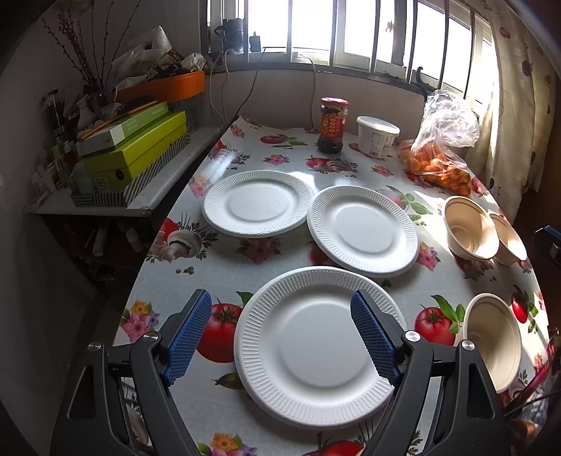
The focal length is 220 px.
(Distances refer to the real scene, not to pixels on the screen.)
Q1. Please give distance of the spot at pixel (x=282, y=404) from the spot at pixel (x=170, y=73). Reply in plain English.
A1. The spot at pixel (x=282, y=404) and the spot at pixel (x=170, y=73) are 29.0 inches apart.

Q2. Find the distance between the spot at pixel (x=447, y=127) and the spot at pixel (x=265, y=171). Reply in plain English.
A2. A straight line from the spot at pixel (x=447, y=127) to the spot at pixel (x=265, y=171) would be 17.6 inches long.

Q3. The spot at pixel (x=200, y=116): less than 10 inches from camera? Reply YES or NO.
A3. NO

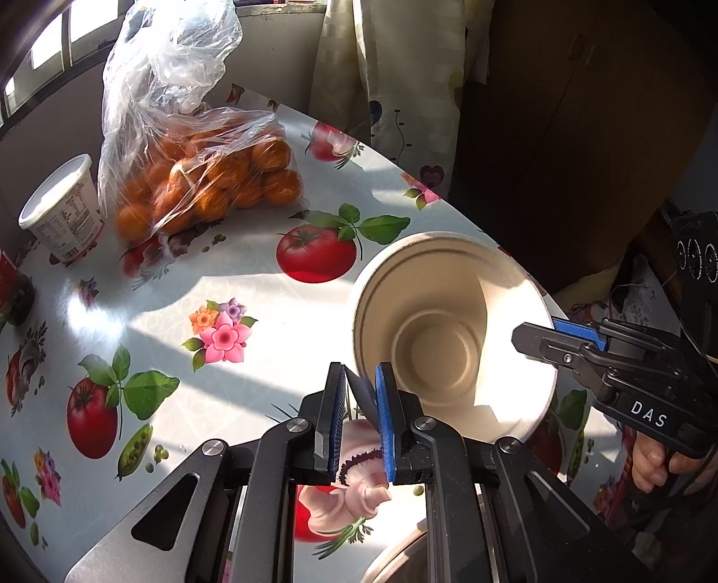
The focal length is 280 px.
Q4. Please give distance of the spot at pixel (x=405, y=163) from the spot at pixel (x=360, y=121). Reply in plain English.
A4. The spot at pixel (x=405, y=163) and the spot at pixel (x=360, y=121) are 8.4 inches apart.

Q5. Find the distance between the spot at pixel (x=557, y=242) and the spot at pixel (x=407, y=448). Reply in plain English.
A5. A straight line from the spot at pixel (x=557, y=242) to the spot at pixel (x=407, y=448) would be 36.0 inches long.

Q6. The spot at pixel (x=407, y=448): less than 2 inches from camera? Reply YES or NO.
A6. NO

